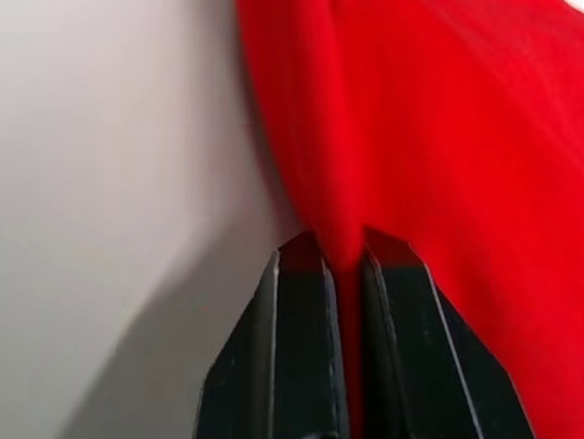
**Question:** depth of pixel (515, 418)
A: 6.1 cm
B: 9.7 cm
**Answer:** A: 6.1 cm

**Question:** depth of pixel (157, 91)
A: 25.8 cm
B: 10.8 cm
C: 16.7 cm
**Answer:** B: 10.8 cm

**Question:** depth of pixel (74, 412)
A: 4.0 cm
B: 7.9 cm
C: 15.8 cm
D: 31.2 cm
**Answer:** B: 7.9 cm

**Question:** depth of pixel (306, 303)
A: 3.8 cm
B: 12.6 cm
C: 6.9 cm
D: 2.1 cm
**Answer:** C: 6.9 cm

**Question:** depth of pixel (140, 224)
A: 17.3 cm
B: 5.2 cm
C: 31.6 cm
D: 9.5 cm
**Answer:** D: 9.5 cm

**Question:** depth of pixel (232, 168)
A: 10.8 cm
B: 6.5 cm
**Answer:** A: 10.8 cm

**Question:** How much distance separates the camera from pixel (560, 236)?
A: 5.6 cm
B: 3.7 cm
C: 12.7 cm
D: 8.4 cm
**Answer:** C: 12.7 cm

